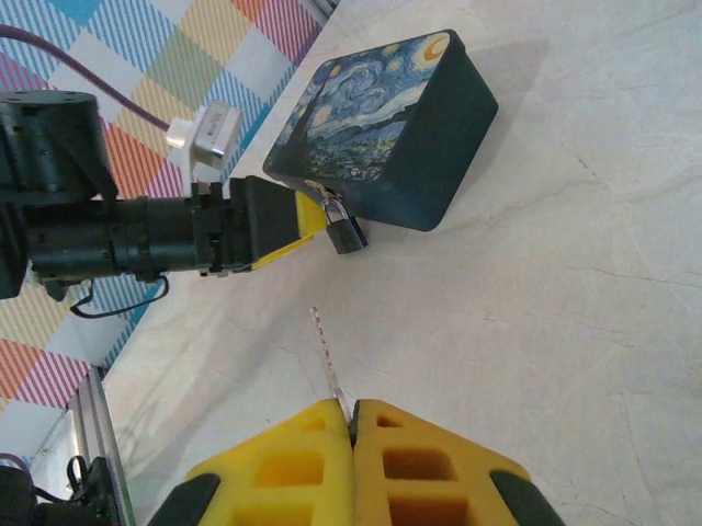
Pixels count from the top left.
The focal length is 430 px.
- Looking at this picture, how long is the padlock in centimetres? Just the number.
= 5.1
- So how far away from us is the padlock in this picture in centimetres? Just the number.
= 36.5
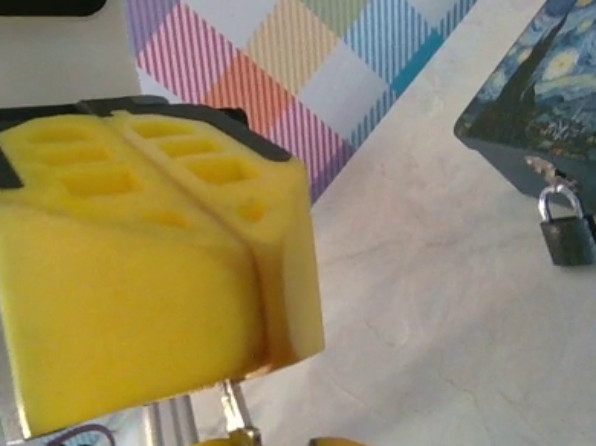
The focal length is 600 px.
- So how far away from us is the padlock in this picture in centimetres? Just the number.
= 34.8
